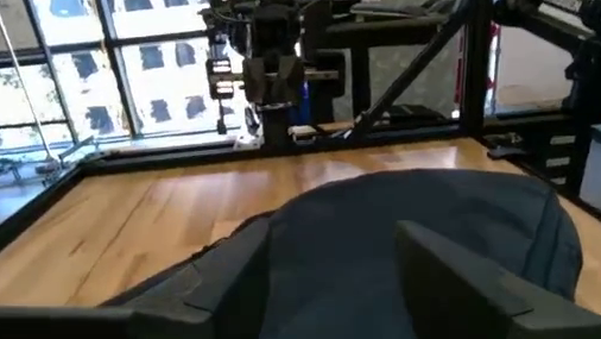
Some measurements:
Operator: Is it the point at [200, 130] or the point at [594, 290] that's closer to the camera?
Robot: The point at [594, 290]
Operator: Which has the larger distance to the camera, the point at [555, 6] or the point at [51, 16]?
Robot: The point at [51, 16]
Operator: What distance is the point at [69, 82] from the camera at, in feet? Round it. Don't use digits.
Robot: Eleven feet
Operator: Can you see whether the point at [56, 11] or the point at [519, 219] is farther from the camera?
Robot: The point at [56, 11]
